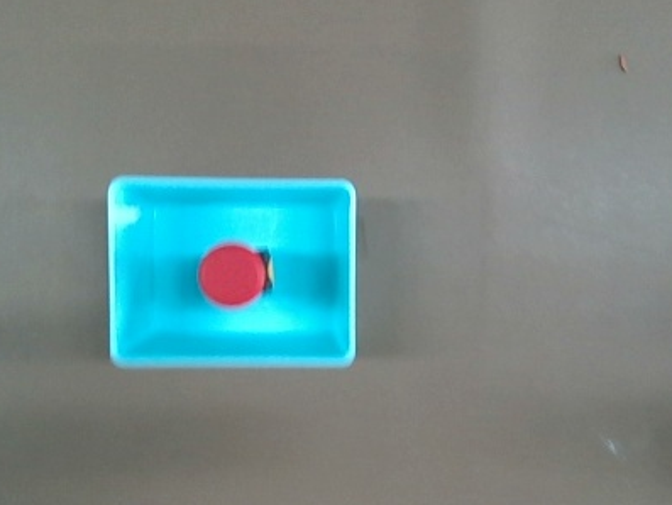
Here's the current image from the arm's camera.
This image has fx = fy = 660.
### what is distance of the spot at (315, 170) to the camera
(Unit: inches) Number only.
18.0

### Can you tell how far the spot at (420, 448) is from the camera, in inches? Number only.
18.2

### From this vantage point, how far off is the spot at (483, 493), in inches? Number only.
18.2

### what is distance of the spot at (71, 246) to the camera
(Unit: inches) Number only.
17.8

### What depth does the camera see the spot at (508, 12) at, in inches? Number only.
18.2

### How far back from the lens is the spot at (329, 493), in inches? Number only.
18.0

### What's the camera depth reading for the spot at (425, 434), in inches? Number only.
18.2

